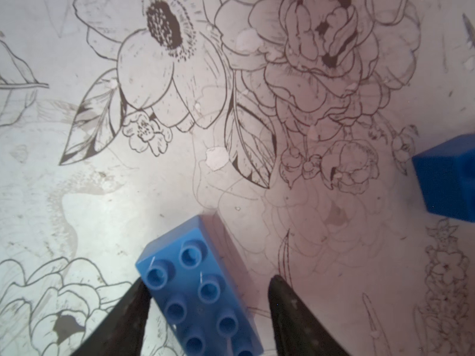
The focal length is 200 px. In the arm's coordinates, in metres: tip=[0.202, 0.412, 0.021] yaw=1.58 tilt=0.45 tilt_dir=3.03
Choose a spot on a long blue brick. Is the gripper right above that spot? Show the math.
Long blue brick: at (200, 296)
Spot straight below the gripper: (211, 288)
Error right in the picture ≈ -0.006 m
Error up in the picture ≈ 0.006 m, ignoring height (the point only appears below the landing spot because of the viewpoint)
Picture right, in the arm's axes = (cos(yaw), sin(yaw)) = (cos(1.58), sin(1.58)) = (-0.009, 1.000)
Picture up, in the arm's axes = (-sin(yaw), cos(yaw)) = (-1.000, -0.009)
Move = error right · picture right + error up · picture up = -0.006 · (-0.009, 1.000) + 0.006 · (-1.000, -0.009) = (-0.006, -0.006) m
Goal = tip + move = (0.202, 0.412) + (-0.006, -0.006) = (0.196, 0.406) m
Distance to move = √((-0.006)² + (-0.006)²) = 0.008 m
Lined up (within 0.02 m)? 0.008 < 0.02, so yes
